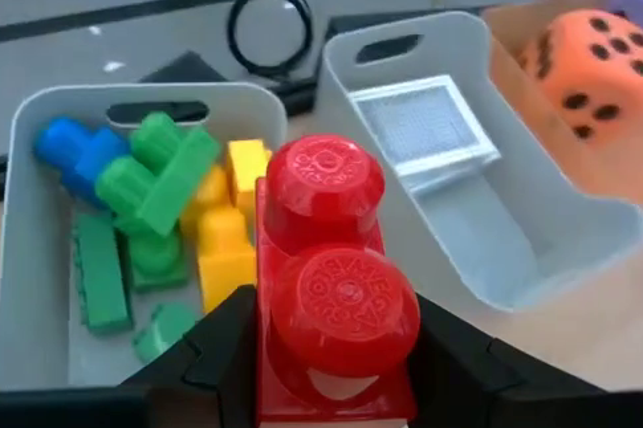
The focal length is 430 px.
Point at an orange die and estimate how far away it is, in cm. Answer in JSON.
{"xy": [593, 58], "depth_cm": 31.1}
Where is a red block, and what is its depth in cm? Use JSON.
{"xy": [340, 318], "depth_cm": 7.0}
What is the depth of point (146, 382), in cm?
6.1
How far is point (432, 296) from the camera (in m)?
0.246
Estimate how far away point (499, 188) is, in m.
0.336
